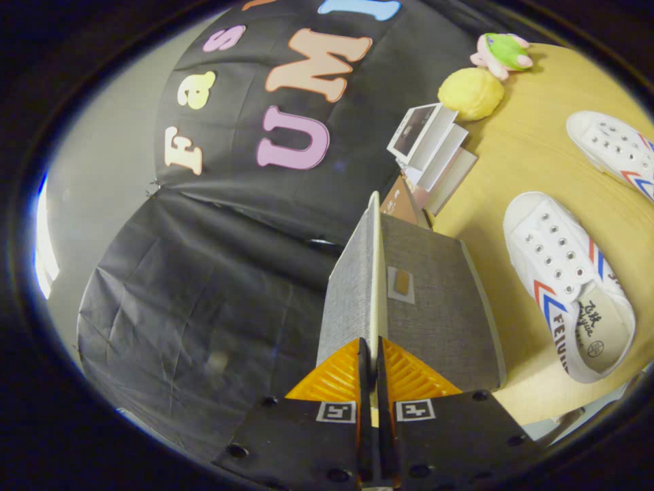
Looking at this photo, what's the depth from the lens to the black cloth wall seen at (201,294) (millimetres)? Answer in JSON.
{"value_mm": 838}
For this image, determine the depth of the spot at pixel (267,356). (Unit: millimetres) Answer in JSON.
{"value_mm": 731}
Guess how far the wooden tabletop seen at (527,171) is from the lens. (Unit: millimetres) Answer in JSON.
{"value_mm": 209}
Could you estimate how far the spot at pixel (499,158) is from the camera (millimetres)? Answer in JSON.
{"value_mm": 274}
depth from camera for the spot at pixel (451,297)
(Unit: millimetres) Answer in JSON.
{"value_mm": 216}
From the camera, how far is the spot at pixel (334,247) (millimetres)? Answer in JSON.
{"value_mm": 1178}
